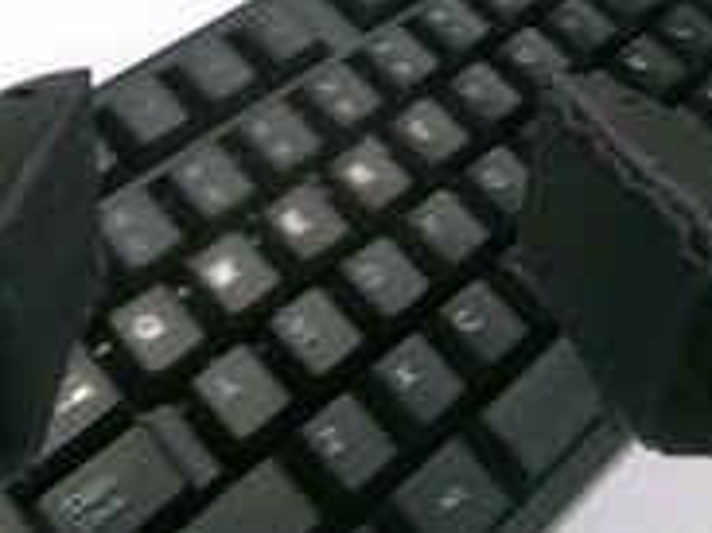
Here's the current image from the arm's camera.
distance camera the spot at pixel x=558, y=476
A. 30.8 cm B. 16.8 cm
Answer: B
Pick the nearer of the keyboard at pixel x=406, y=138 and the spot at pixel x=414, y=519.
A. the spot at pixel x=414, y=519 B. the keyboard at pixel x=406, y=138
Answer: A
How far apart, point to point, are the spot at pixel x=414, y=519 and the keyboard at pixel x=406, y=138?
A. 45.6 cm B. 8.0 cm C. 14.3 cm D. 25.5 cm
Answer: B
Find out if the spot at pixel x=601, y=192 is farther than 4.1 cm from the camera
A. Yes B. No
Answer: A
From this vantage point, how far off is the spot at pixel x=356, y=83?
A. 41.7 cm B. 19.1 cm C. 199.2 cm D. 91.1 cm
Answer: B
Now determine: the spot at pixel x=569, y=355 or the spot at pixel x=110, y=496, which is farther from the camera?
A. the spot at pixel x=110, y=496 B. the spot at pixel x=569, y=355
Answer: B
